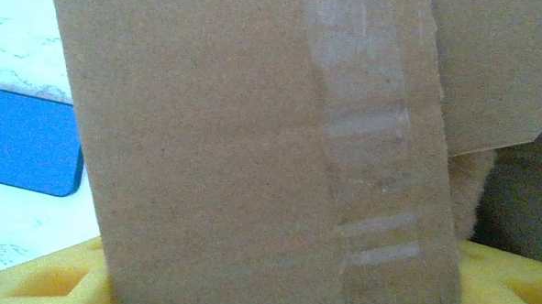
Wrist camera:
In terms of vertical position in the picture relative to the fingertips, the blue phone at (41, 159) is further up.
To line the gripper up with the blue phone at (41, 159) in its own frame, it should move 195 mm to the left and 74 mm down.
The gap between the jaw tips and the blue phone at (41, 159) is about 261 mm.
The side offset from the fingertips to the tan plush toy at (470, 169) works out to 40 mm to the right.
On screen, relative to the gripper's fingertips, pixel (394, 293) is lower.
